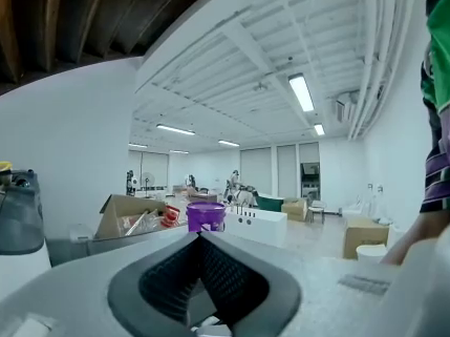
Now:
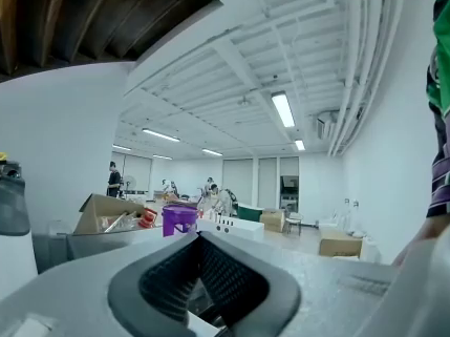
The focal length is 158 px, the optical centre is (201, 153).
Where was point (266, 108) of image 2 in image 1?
[283, 93]
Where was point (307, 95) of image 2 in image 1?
[325, 75]
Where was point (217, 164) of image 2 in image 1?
[234, 155]
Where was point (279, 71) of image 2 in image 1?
[294, 53]
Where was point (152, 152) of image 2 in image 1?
[168, 148]
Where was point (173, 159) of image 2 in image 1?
[190, 152]
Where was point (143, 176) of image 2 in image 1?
[161, 172]
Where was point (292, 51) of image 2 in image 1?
[306, 30]
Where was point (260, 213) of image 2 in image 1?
[281, 203]
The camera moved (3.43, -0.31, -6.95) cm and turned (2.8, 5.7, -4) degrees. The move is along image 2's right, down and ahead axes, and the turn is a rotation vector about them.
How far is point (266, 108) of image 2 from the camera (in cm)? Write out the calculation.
In image 1: (283, 93)
Lens distortion: too large to triangulate
Depth by eye ≈ 254.1 cm
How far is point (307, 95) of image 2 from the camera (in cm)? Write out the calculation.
In image 1: (325, 75)
Lens distortion: too large to triangulate
Depth by eye ≈ 223.8 cm
